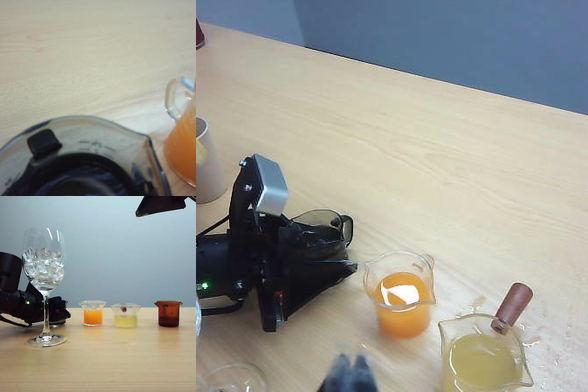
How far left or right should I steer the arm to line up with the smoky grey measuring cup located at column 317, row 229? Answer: left 7.2 cm
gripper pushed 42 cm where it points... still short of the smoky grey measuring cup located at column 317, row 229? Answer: no
